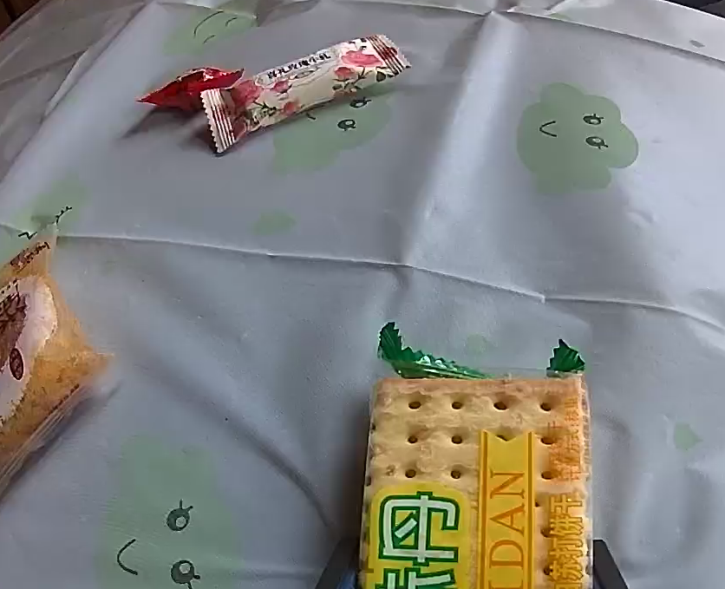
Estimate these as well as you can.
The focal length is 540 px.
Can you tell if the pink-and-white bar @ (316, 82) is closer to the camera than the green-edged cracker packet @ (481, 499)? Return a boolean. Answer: false
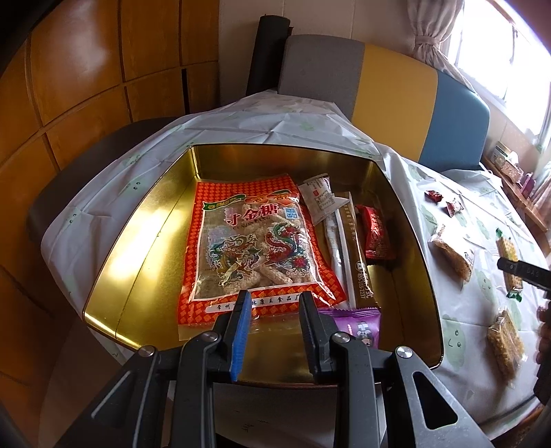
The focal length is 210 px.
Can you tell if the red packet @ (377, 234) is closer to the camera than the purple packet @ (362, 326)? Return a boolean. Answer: false
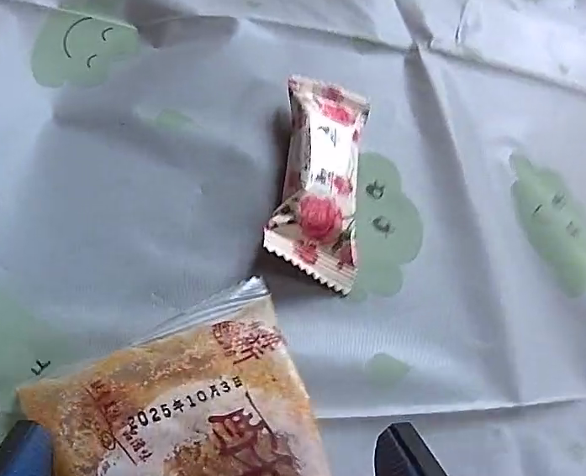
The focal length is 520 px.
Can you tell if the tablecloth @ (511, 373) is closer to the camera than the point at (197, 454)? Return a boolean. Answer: false
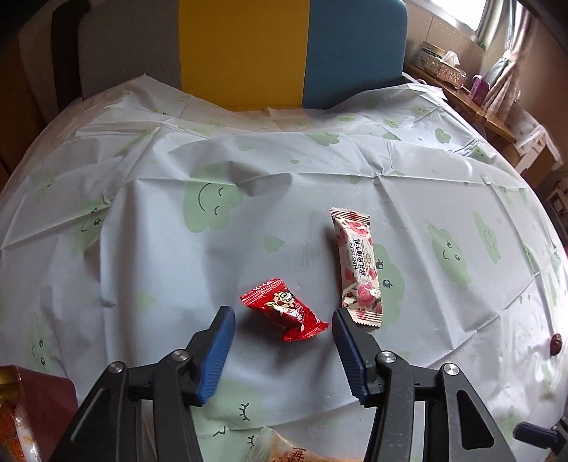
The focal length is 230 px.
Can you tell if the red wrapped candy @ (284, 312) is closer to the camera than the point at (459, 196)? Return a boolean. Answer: true
